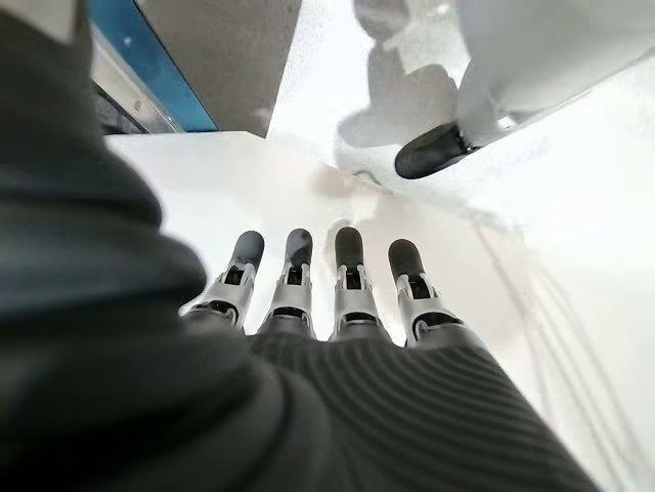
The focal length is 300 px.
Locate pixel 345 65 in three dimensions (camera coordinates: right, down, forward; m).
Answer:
(0.077, -0.314, 0.530)

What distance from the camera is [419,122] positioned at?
531 mm

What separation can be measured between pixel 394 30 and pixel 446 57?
3.73 inches

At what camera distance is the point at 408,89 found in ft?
1.70

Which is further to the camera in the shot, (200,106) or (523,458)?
(200,106)

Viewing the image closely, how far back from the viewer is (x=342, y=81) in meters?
0.54

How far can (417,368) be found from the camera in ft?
0.22

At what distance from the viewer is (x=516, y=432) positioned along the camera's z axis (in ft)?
0.18

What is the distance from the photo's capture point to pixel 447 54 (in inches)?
19.31

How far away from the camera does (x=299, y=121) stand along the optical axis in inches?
23.08

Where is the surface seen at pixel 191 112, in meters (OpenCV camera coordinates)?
(-0.144, -0.178, 0.406)

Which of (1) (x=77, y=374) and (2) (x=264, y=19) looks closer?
(1) (x=77, y=374)

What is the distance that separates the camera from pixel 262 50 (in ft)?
1.78

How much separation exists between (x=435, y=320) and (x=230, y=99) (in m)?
0.61

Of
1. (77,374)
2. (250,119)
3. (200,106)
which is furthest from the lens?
(250,119)

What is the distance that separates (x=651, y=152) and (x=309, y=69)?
580 millimetres

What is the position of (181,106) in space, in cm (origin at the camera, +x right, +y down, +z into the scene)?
(-15.1, -17.9, 38.9)

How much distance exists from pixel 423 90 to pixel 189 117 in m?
0.38

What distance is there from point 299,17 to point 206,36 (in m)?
0.17

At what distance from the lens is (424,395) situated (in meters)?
0.06

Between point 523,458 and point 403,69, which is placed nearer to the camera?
point 523,458

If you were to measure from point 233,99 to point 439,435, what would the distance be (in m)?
0.64

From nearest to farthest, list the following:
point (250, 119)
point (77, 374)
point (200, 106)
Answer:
point (77, 374)
point (200, 106)
point (250, 119)
